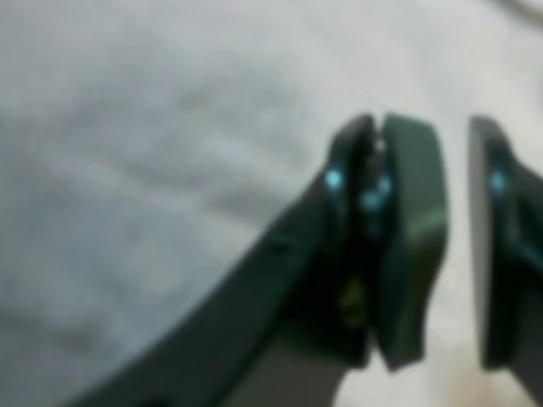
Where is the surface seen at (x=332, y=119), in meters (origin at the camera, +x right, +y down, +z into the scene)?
(0.018, -0.024, 0.170)

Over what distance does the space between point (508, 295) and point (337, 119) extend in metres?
0.093

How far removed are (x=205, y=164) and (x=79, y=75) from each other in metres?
0.040

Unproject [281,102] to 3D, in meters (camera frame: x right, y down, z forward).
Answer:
(0.004, -0.028, 0.171)

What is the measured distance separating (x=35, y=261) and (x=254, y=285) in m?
0.106

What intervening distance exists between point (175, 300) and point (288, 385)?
0.300 feet

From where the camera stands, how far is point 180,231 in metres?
0.169

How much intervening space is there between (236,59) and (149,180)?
40 mm

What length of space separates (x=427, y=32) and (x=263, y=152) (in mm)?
60

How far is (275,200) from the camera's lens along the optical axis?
168mm

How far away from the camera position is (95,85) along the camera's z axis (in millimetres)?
176

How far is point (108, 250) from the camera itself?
6.70 inches

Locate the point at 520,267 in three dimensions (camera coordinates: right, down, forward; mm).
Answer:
(36, 10, 82)

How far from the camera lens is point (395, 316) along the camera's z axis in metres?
0.094

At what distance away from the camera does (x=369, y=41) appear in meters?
0.172

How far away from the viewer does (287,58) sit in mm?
173

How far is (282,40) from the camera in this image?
0.570ft

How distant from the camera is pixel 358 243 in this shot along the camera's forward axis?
0.094 meters
